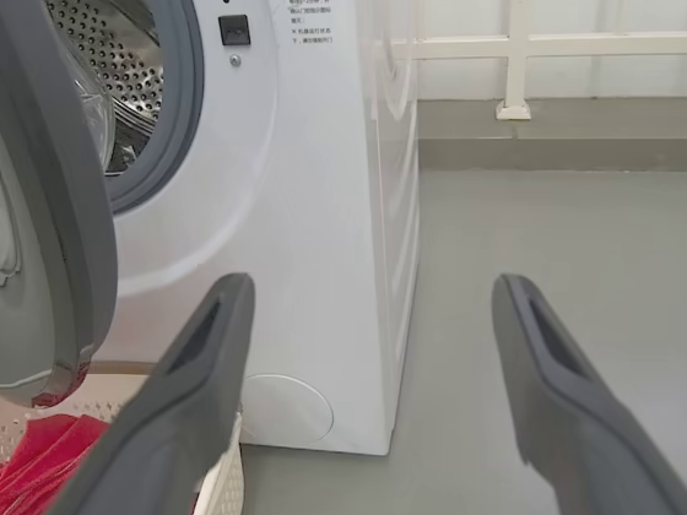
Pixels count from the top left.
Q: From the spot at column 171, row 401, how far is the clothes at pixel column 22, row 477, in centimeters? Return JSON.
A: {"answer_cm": 51.9}
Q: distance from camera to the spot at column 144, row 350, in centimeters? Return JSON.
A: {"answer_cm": 63.9}
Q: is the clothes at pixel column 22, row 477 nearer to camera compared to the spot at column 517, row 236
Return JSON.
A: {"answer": true}
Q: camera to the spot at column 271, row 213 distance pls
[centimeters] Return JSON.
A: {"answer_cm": 52.2}
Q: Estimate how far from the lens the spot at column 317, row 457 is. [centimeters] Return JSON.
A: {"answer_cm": 70.9}
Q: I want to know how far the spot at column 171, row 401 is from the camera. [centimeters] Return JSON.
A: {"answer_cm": 8.2}
